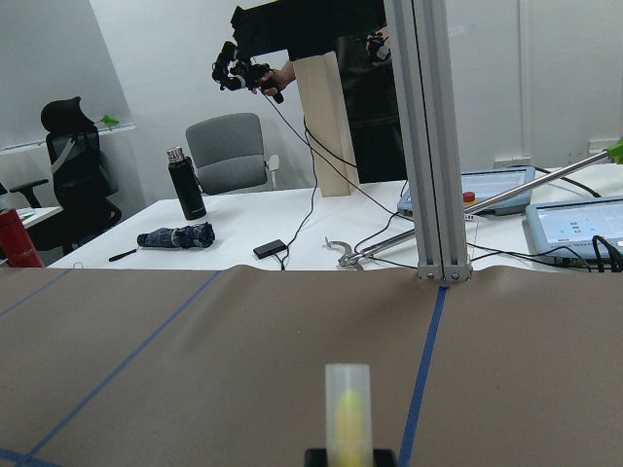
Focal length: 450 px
point (463, 407) observed depth (meters) = 0.426
point (91, 251) camera depth (meters) = 1.378
depth margin point (578, 267) over point (553, 435) (meters) = 0.365
point (206, 271) range from camera (meters) = 0.820
measured depth of point (185, 241) (meters) = 1.219
true distance point (553, 435) to point (91, 251) (meters) = 1.335
